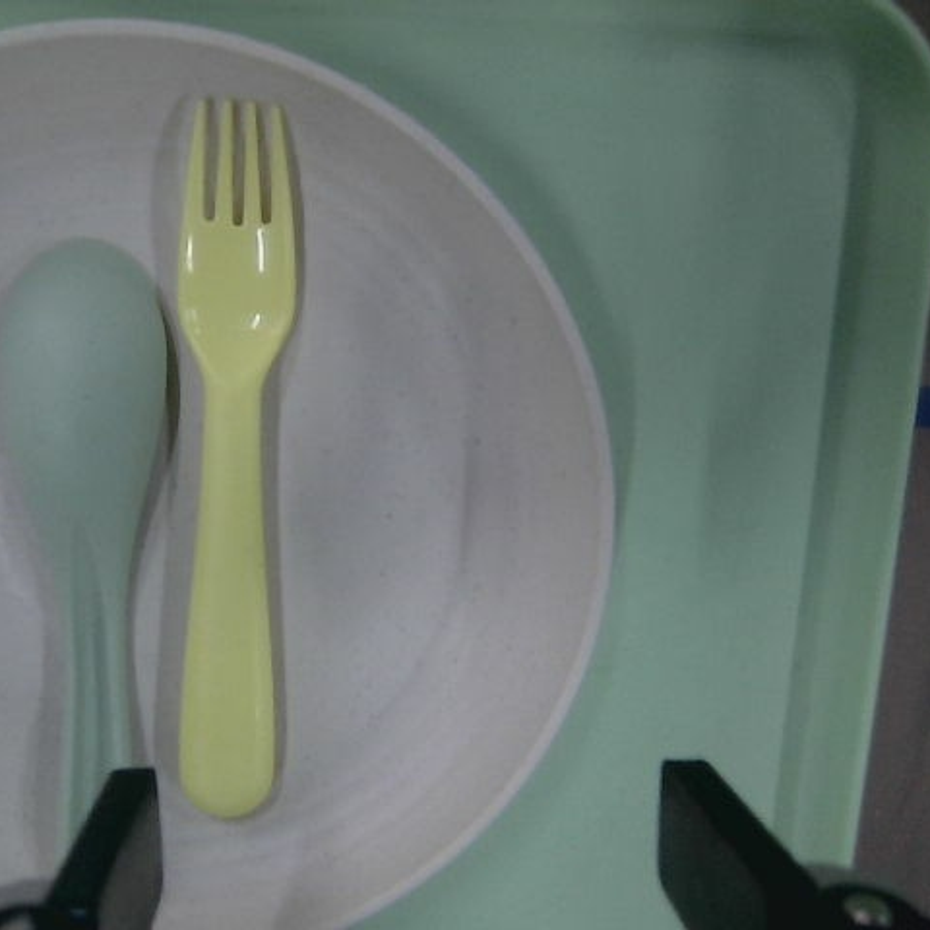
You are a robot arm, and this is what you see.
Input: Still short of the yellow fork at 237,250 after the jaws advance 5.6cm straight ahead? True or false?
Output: false
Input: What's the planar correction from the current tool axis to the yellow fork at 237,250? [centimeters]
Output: In the gripper's frame, pointing the fingers straight at the yellow fork at 237,250 calls for a shift of 3.4cm to the left and 10.0cm up.
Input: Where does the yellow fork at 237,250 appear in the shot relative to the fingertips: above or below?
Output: The yellow fork at 237,250 appears above the fingertips in the shot.
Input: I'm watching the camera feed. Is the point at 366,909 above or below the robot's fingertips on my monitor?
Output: The point at 366,909 appears below the robot's fingertips in the image.
